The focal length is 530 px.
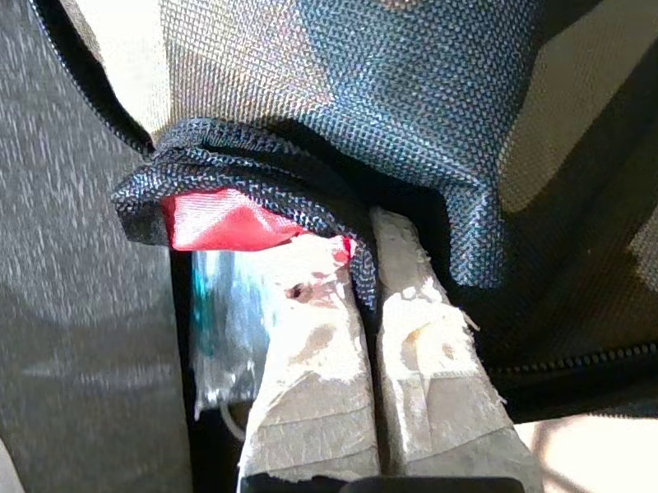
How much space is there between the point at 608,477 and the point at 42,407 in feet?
1.775

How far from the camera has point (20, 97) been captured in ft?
1.545

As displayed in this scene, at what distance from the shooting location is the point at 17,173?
488mm

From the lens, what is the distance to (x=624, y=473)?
0.361 metres

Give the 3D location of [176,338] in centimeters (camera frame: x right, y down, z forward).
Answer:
(-18.7, 11.3, 64.1)

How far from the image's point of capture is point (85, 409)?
1.927 feet

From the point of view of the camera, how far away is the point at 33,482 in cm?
57.1

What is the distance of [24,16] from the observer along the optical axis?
0.456 metres

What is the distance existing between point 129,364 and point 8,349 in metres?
0.131

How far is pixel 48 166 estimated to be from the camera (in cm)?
50.2

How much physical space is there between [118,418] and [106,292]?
0.153m

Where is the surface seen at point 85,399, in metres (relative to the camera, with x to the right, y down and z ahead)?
(-0.276, 0.174, 0.588)

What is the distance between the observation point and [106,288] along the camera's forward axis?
57.2 centimetres

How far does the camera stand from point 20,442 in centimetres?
55.4

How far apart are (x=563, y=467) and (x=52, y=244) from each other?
0.500m

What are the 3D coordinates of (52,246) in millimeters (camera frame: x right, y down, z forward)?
(-280, 0, 525)
